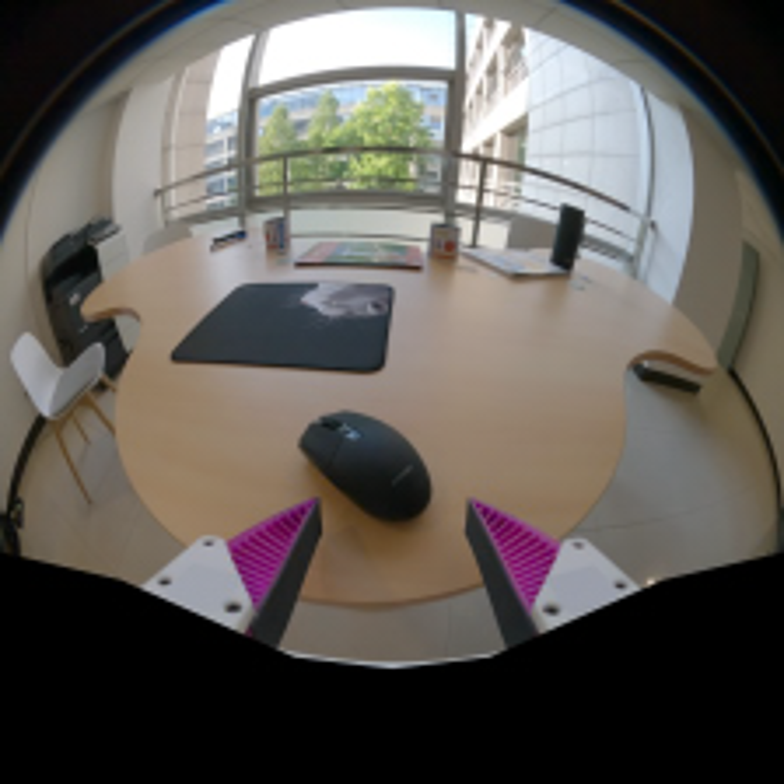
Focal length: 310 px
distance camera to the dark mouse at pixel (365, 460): 200 millimeters
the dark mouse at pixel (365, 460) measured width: 54 millimeters
